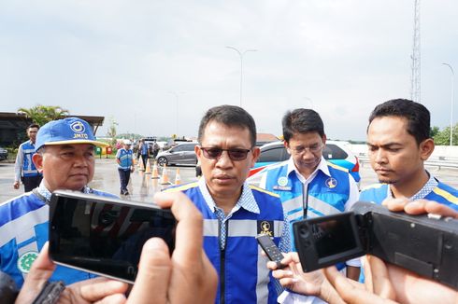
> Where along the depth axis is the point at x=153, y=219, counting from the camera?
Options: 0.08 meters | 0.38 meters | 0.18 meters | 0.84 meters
0.84 meters
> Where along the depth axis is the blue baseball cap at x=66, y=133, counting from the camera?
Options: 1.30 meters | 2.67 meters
1.30 meters
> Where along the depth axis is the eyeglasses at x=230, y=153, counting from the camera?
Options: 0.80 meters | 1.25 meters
1.25 meters
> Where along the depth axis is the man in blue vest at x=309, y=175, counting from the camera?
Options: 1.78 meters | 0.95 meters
1.78 meters
